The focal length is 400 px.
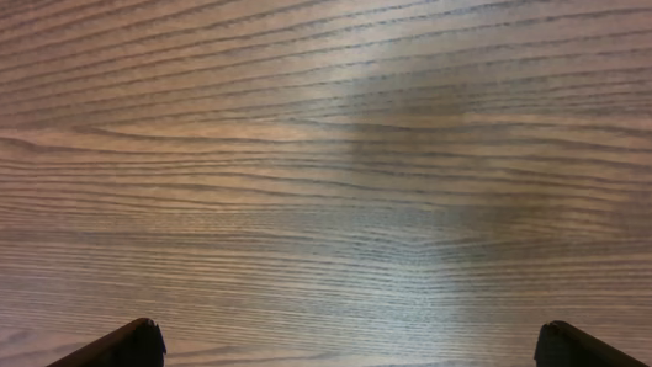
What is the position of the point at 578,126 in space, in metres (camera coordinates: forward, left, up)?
(0.198, -0.130, 0.030)

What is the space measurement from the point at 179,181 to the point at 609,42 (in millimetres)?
250

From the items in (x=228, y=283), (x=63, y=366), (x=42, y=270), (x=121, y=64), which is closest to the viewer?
(x=63, y=366)

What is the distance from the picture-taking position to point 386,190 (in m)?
0.23

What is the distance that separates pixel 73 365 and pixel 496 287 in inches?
8.77

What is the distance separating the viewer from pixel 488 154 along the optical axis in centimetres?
21.3

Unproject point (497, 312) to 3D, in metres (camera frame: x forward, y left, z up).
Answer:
(0.239, -0.106, -0.080)

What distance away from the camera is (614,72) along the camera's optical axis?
0.615 feet

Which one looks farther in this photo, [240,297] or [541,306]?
[240,297]

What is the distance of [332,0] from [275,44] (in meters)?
0.04

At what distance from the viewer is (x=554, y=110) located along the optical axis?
199 millimetres

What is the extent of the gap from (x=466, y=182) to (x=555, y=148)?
1.92 inches

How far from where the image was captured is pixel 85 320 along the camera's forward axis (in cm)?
31.7

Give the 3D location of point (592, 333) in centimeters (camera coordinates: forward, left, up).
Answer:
(23.0, -16.2, -9.1)

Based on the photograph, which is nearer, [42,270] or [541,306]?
[541,306]

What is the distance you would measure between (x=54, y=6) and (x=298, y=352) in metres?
0.27

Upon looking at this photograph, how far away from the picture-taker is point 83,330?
1.053ft

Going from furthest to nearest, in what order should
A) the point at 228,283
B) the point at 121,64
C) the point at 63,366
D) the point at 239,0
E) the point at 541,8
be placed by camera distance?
the point at 228,283
the point at 121,64
the point at 239,0
the point at 541,8
the point at 63,366

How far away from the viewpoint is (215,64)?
231mm

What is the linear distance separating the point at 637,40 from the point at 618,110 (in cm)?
3.3

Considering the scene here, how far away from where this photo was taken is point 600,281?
0.22 meters

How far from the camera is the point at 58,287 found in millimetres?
312
